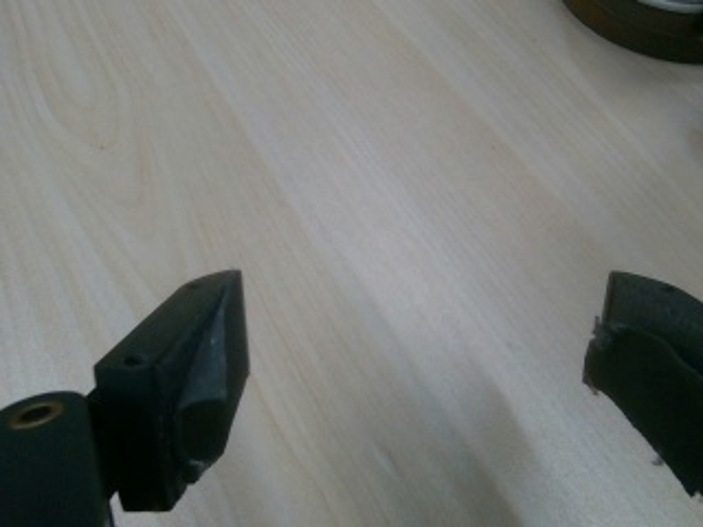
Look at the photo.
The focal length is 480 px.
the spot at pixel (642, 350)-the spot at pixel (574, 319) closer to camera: spot at pixel (642, 350)
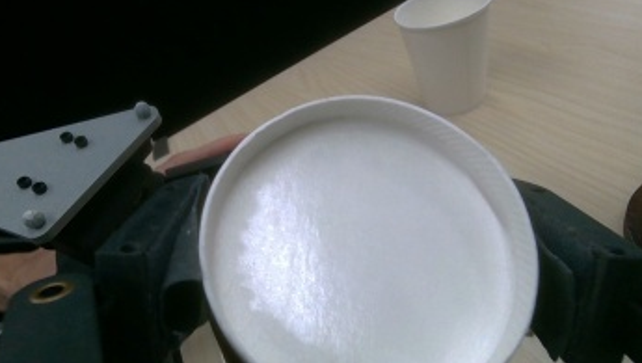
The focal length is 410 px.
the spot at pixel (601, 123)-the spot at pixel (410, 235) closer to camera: spot at pixel (410, 235)
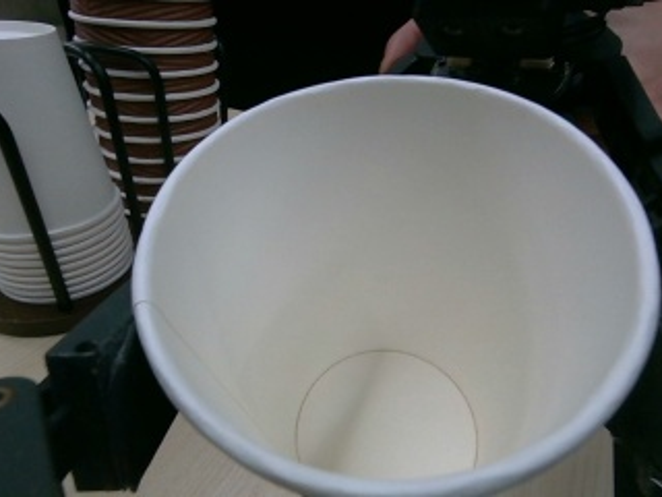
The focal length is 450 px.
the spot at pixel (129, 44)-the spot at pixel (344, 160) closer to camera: spot at pixel (344, 160)
